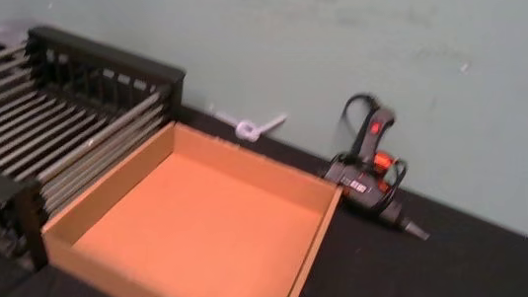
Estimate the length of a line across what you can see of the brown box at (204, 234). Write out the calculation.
True size ≈ 20.1 cm
Endpoints: (98, 181), (303, 284)
Apparent size = √((303 - 98)² + (284 - 181)²) = 229 px
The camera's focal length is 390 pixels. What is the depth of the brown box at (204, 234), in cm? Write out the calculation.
Depth = focal length · true size / apparent size = 390 · 20.1 / 229 = 34.2 cm
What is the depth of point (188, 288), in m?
0.326
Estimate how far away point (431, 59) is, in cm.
37.5
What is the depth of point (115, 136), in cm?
36.6
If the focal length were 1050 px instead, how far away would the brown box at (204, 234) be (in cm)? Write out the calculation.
Depth = focal length · true size / apparent size = 1050 · 20.1 / 229 = 92.2 cm
